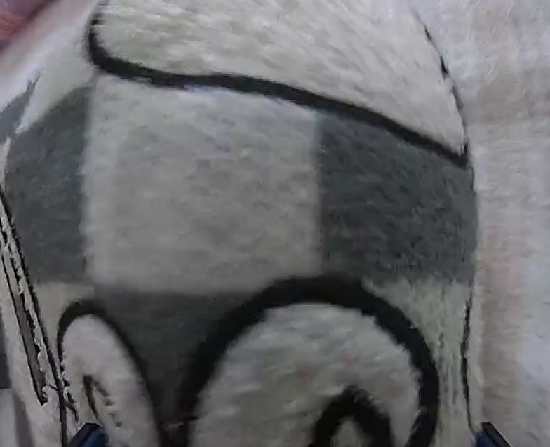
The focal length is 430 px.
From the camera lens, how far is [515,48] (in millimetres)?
133

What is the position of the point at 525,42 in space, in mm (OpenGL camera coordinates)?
(90, 72, -131)

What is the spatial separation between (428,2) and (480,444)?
0.547 ft

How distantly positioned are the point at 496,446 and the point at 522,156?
8.7 cm

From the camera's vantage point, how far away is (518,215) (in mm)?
117

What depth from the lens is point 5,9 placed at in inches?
23.50

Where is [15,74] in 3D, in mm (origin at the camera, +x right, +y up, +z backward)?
(-391, 247, -554)

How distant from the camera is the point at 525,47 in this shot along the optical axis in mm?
131

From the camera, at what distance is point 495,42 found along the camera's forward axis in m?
0.138

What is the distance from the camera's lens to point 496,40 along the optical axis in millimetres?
139

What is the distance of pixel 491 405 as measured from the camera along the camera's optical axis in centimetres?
10.4

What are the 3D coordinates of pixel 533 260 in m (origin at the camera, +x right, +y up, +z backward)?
(0.075, -0.008, -0.110)

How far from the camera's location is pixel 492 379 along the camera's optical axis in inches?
4.19

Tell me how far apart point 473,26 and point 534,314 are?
112mm

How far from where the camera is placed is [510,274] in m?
0.113
